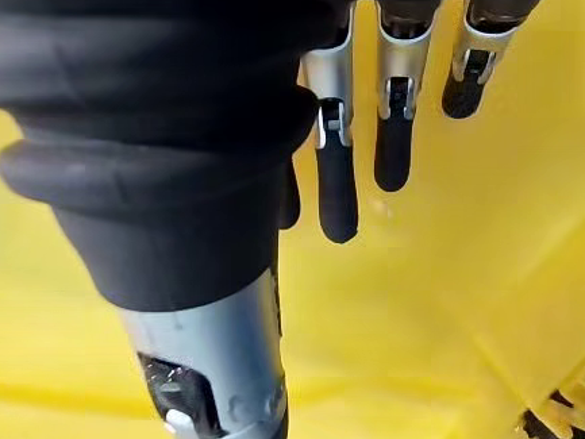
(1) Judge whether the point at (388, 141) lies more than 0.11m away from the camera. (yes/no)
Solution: yes
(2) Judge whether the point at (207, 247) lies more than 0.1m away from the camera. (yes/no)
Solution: no
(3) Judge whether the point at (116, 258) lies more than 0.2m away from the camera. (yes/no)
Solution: no
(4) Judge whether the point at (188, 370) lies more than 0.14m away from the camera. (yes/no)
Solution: no
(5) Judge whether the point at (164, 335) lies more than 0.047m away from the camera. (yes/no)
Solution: yes
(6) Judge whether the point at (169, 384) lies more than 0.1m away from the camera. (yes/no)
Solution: no
